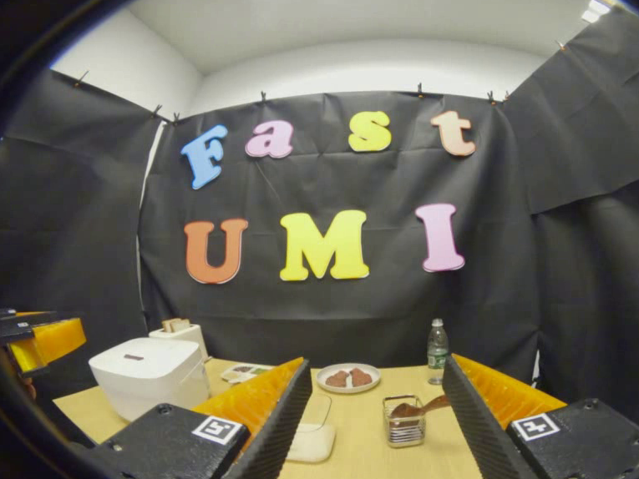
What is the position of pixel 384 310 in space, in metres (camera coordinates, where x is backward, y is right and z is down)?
(-0.957, 0.241, 0.303)

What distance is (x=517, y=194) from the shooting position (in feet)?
3.074

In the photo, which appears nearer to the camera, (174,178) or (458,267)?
(458,267)

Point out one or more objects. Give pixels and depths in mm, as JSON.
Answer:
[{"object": "chopstick holder", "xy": [403, 430], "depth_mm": 354}]

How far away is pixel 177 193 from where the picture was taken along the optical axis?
1.179 metres

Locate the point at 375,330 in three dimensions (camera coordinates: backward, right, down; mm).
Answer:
(-953, 205, 396)

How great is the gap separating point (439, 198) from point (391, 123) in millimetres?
472

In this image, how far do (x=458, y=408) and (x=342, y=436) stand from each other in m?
0.486

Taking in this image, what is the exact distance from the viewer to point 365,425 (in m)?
0.453

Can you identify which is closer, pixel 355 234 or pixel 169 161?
pixel 355 234

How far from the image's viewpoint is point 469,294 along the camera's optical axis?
92.9cm

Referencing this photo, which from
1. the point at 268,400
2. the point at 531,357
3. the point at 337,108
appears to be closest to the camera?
the point at 268,400

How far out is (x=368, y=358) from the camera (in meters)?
0.935

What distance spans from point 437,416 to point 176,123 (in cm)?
183.3

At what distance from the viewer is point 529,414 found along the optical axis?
58 mm

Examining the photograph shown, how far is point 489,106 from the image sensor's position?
103.7 cm

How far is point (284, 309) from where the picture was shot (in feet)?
3.370

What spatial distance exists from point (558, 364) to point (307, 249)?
117.8cm
